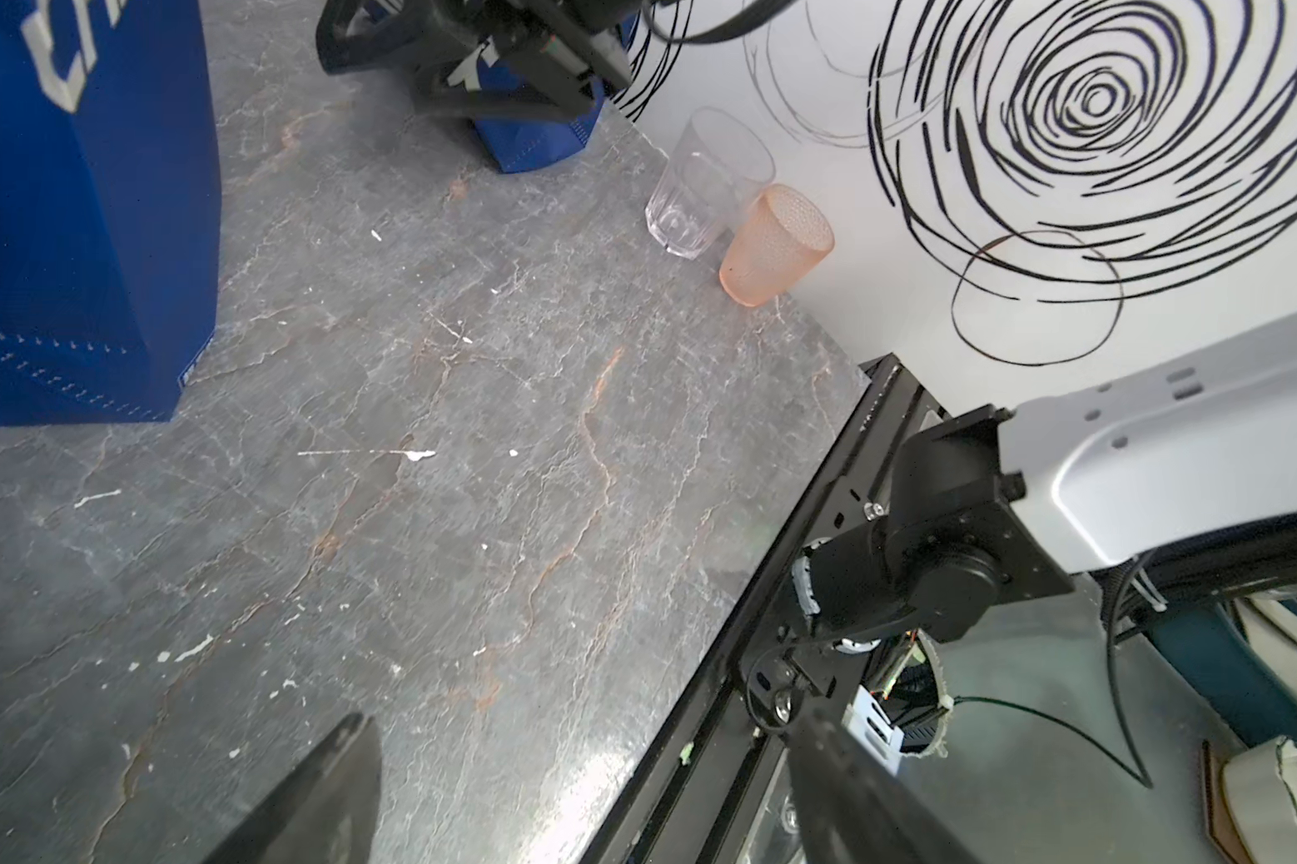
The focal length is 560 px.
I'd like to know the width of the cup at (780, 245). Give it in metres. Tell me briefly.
Maybe 0.065 m.
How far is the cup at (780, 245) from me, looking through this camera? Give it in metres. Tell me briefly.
Somewhere near 0.453 m.
